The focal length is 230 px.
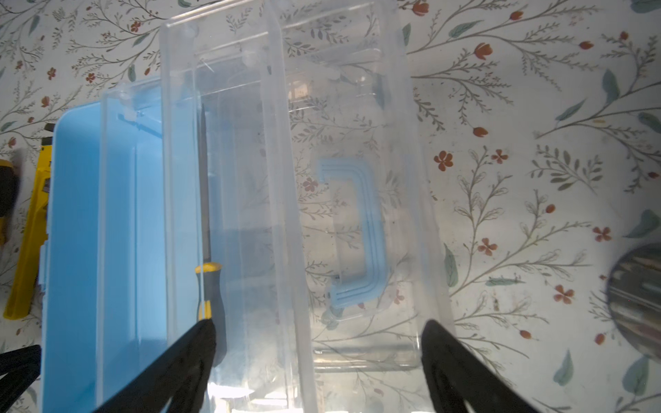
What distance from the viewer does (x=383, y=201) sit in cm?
22.1

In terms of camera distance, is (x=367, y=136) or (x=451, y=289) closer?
(x=451, y=289)

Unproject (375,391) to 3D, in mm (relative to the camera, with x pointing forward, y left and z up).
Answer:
(204, -50, -157)

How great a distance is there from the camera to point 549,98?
0.203m

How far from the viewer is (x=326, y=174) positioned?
9.24 inches

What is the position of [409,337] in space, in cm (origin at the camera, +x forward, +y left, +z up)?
(20.3, -8.0, -11.2)

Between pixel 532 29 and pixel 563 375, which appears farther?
pixel 532 29

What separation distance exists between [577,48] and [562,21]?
27 millimetres

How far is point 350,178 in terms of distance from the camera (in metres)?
0.230

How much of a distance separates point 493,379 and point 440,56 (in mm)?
252

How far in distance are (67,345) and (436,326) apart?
275 millimetres

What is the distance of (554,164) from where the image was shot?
0.197 meters

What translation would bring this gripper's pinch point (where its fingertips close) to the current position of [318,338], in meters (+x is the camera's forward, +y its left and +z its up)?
(0.124, -0.001, -0.071)

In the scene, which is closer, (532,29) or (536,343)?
(536,343)

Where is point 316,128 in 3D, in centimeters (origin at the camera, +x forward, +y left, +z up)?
(24.2, 0.2, 7.1)

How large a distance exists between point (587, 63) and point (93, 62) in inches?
21.99

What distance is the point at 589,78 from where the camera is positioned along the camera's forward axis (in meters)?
0.199

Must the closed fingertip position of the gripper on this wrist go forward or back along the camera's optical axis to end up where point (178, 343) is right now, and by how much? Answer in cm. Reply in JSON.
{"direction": "back", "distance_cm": 1.9}

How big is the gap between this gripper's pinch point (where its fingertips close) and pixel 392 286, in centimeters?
13.6

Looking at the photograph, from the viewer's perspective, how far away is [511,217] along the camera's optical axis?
19.9cm

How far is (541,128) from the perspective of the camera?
0.662ft

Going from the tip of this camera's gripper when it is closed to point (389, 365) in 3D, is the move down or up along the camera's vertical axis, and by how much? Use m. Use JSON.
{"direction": "down", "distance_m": 0.085}

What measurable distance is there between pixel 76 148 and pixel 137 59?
0.504 ft

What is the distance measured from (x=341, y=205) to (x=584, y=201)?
19.9cm

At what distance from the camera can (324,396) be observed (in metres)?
0.212
